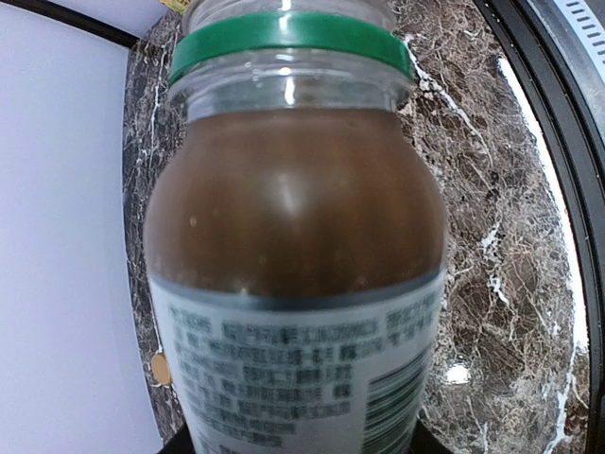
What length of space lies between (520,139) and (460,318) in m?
0.18

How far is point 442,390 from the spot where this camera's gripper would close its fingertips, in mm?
254

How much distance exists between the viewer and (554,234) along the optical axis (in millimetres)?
225

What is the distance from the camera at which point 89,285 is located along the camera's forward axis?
1.794 ft

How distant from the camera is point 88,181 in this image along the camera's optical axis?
0.60 meters

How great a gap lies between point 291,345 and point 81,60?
89.7 cm

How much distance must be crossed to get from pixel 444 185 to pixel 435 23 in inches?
7.46

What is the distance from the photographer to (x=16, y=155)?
46.2cm

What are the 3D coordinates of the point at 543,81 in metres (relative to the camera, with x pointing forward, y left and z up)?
(0.227, -0.241, 0.141)

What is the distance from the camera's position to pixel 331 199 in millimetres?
44

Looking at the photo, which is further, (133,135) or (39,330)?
(133,135)

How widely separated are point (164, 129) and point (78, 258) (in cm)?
30.6

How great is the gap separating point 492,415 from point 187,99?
35.0 centimetres

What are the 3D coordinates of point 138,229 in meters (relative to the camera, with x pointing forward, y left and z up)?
(0.581, 0.302, -0.003)

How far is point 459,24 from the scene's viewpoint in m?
0.27

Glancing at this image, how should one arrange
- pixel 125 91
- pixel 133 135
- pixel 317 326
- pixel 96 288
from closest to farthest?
pixel 317 326, pixel 96 288, pixel 133 135, pixel 125 91

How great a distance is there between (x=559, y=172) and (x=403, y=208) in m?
0.29

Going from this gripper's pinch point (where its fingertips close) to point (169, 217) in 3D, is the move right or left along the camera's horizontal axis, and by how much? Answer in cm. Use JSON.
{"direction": "left", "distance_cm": 2.2}

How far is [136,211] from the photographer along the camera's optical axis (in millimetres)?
589

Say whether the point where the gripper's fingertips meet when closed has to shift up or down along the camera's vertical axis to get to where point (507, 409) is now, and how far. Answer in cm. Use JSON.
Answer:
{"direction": "down", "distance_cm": 12.0}

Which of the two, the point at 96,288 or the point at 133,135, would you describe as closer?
the point at 96,288

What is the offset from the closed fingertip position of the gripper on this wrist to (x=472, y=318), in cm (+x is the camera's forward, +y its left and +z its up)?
(17.2, -16.3, -3.0)

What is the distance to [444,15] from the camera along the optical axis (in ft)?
0.93

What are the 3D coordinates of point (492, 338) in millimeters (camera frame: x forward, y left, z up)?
(251, -184, -102)

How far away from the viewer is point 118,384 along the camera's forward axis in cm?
53.2

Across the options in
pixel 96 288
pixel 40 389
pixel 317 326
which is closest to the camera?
pixel 317 326

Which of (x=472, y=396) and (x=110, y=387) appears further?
(x=110, y=387)
